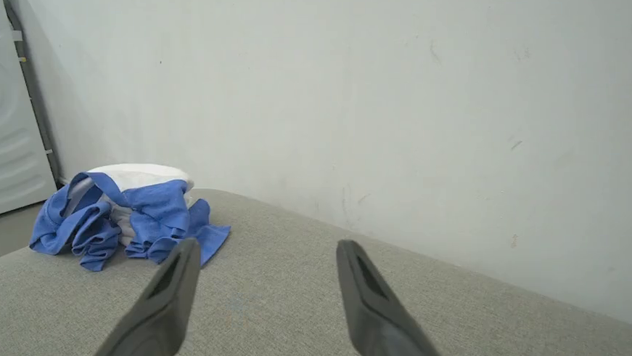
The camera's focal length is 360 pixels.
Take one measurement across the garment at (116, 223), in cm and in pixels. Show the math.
Real size: about 24.3 cm
Opposite edges: (38, 216), (228, 233)
Apparent size = sqrt((228 - 38)^2 + (233 - 216)^2) = 191 px
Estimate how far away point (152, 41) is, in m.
0.854
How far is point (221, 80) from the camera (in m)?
0.747
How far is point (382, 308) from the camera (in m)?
0.083
